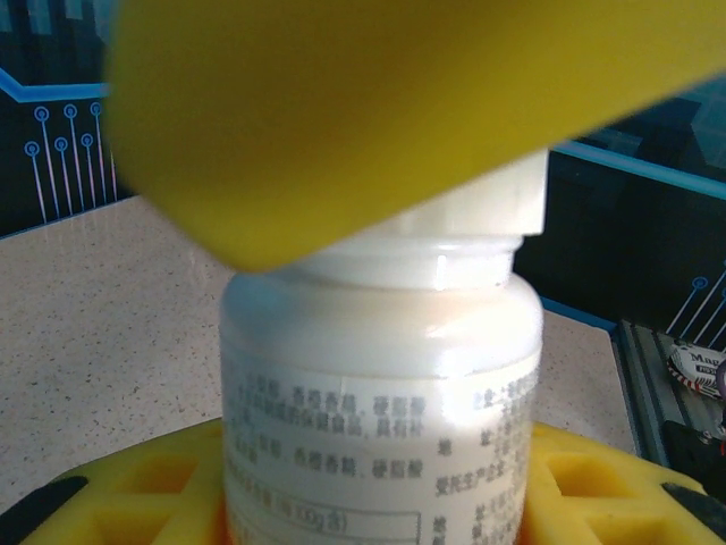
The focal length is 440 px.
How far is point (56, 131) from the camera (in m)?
0.544
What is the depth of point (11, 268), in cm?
45.8
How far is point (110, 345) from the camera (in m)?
0.394
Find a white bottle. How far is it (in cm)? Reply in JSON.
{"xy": [381, 358], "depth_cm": 4.7}
